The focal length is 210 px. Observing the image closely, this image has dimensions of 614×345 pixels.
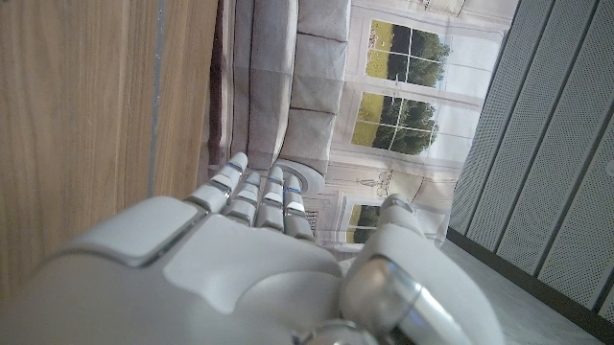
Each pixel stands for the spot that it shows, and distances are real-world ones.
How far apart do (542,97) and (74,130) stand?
179.0cm

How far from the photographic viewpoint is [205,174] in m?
0.678

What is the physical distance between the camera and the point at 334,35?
60.7cm

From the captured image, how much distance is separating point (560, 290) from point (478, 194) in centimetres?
56.7

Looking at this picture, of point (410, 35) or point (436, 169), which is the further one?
point (436, 169)

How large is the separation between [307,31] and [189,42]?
30.7cm

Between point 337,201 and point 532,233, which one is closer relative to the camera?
point 337,201

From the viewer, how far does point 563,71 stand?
3.530ft

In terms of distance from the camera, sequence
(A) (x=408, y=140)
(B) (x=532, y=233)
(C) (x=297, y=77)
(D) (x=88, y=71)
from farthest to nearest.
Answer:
(B) (x=532, y=233) → (A) (x=408, y=140) → (C) (x=297, y=77) → (D) (x=88, y=71)

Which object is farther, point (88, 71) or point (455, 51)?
point (455, 51)

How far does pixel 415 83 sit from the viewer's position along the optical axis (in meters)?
0.648

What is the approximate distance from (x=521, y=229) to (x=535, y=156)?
0.364 meters

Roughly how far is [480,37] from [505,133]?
2.992ft

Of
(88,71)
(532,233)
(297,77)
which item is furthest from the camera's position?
(532,233)

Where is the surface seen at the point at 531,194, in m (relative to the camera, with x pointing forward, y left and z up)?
(1.122, -1.165, -0.069)

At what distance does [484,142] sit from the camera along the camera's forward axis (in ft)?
4.517

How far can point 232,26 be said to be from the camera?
0.591 m

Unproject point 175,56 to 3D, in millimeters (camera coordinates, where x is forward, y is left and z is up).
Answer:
(421, 266, 226)

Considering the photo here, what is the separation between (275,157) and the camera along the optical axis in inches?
27.03

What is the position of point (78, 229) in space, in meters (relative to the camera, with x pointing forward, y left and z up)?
(0.274, 0.298, -0.059)

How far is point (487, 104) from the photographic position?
137.6cm

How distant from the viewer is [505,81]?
1305 mm

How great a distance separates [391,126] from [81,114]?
67.6cm
